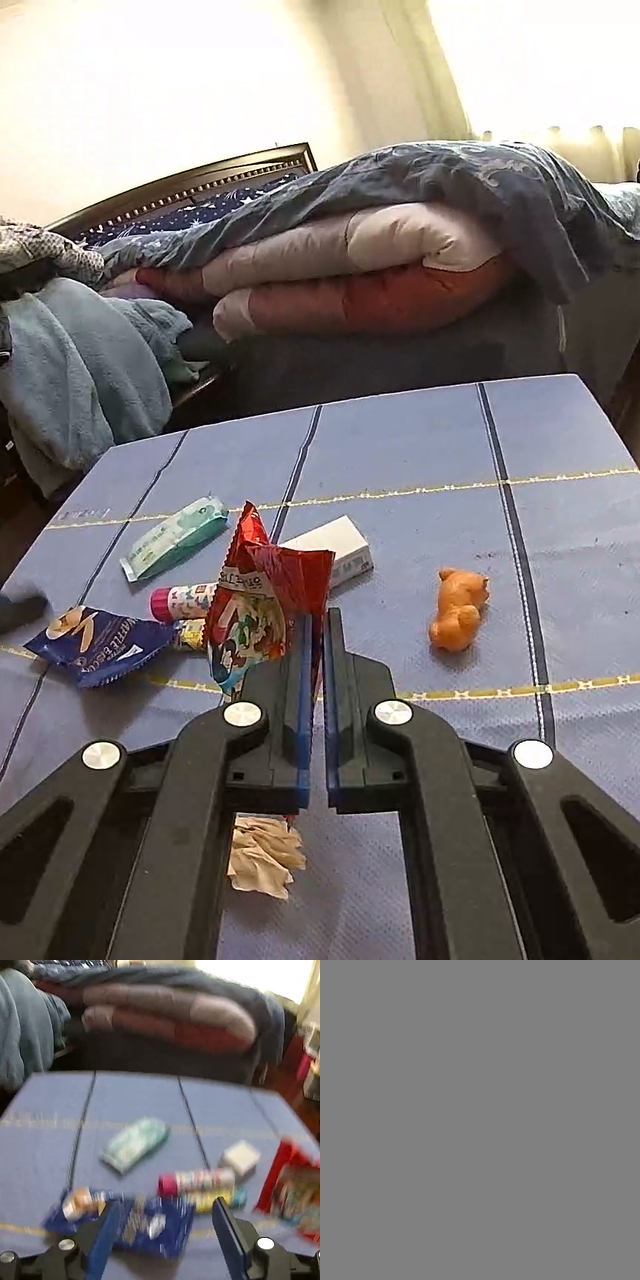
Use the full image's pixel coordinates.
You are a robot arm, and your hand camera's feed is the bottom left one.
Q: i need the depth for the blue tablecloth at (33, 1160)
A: approx. 22.8 centimetres
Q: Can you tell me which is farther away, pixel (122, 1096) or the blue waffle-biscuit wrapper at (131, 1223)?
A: pixel (122, 1096)
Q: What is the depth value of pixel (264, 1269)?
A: approx. 5.4 centimetres
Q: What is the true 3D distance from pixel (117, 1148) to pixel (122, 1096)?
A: approx. 13.1 centimetres
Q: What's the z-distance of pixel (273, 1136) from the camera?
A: approx. 34.2 centimetres
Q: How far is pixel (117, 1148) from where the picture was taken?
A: approx. 24.9 centimetres
